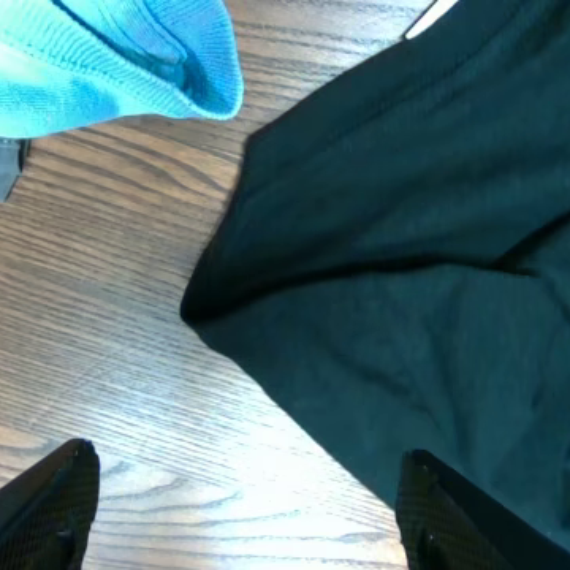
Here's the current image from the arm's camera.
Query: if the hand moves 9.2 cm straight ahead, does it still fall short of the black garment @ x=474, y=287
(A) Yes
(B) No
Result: (A) Yes
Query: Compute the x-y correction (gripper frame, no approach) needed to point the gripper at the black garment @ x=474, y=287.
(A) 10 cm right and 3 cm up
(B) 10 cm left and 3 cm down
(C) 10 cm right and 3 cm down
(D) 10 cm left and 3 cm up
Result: (C) 10 cm right and 3 cm down
